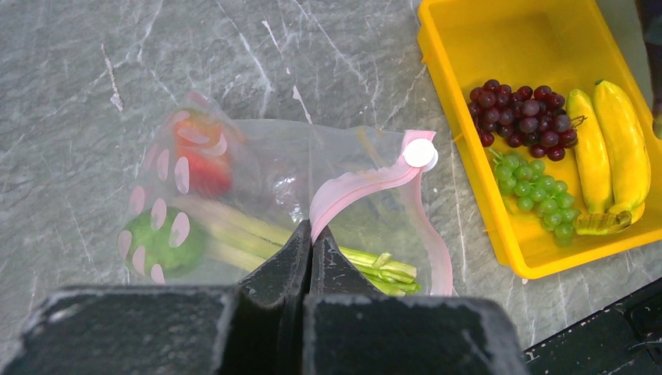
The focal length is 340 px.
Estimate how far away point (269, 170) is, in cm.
42.6
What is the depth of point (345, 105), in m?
0.464
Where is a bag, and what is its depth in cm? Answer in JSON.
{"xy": [240, 177], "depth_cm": 41.4}
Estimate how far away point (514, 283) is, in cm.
42.7
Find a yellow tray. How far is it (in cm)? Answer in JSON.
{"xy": [522, 42], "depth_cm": 50.5}
